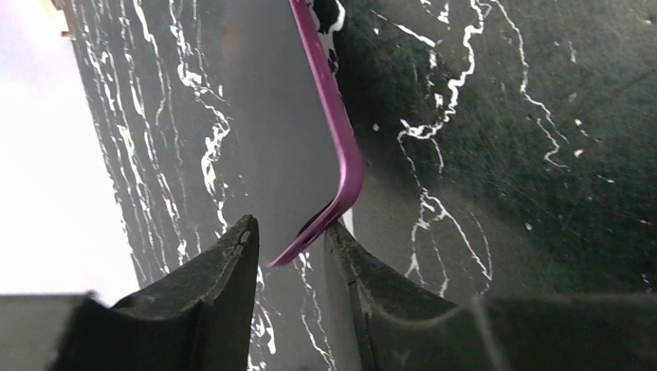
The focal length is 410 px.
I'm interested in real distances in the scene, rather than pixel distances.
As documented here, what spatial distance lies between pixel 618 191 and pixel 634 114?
2.2cm

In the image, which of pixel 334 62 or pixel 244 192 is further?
pixel 244 192

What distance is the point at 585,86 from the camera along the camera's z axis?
12.3 centimetres

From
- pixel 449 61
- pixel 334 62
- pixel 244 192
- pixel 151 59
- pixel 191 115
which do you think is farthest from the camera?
pixel 151 59

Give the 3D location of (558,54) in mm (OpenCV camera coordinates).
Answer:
(68, -39, 125)

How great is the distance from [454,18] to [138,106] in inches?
11.76

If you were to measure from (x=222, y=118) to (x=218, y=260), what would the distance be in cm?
17.9

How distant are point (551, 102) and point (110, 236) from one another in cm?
50.1

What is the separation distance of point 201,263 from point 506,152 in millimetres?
106

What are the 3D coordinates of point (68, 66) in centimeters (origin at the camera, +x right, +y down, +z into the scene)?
(-31.8, -14.6, 47.2)

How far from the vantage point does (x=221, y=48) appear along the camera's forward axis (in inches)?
9.54

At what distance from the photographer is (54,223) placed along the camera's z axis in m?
0.451

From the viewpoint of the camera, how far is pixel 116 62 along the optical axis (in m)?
0.367

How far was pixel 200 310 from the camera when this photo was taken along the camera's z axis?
0.068 meters

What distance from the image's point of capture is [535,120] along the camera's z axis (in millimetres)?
134

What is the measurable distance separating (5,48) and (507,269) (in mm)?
547

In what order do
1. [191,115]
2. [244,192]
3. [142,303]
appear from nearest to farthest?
1. [142,303]
2. [244,192]
3. [191,115]

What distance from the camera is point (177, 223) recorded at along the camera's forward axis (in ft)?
1.163

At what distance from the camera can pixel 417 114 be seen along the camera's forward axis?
0.533 ft

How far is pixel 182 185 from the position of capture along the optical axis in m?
0.329

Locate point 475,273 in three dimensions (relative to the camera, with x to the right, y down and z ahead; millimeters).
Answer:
(56, 34, 162)

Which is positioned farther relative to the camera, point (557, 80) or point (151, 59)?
point (151, 59)

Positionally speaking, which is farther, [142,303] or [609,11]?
[609,11]
